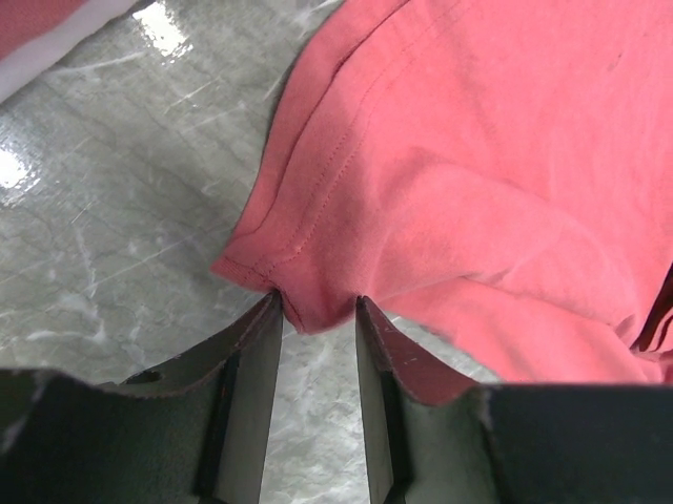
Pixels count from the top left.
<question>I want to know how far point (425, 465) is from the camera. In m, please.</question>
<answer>Depth: 0.052 m.</answer>
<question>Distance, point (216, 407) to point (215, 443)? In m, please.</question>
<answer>roughly 0.006 m</answer>
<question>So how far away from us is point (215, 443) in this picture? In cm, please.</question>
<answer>6.9 cm.</answer>
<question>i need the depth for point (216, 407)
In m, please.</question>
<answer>It's about 0.070 m away.</answer>
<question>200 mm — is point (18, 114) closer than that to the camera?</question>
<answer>Yes</answer>
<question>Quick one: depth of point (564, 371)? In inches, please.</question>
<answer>Somewhere near 10.5 in.</answer>
